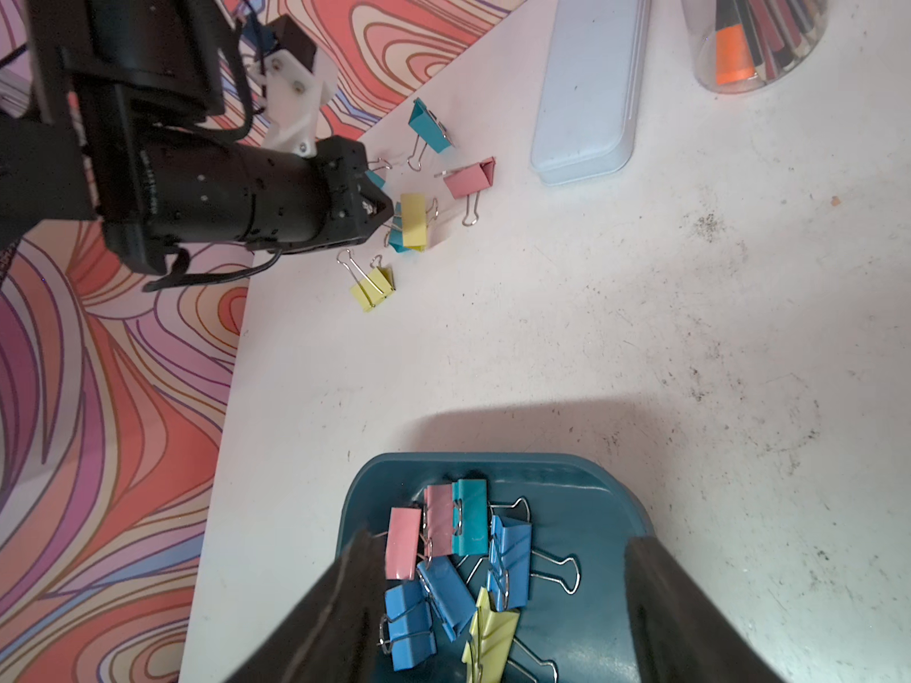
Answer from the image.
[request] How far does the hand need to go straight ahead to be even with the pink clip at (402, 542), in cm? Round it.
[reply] 15 cm
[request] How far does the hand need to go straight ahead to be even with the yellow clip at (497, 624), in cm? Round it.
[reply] 10 cm
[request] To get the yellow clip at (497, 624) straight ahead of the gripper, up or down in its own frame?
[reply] down
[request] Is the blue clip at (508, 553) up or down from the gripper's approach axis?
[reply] down
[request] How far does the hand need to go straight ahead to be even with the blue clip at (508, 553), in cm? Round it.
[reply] 12 cm
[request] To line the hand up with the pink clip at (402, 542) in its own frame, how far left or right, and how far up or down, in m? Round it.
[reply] left by 0.09 m; down by 0.20 m
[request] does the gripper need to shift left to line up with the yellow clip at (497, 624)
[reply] yes
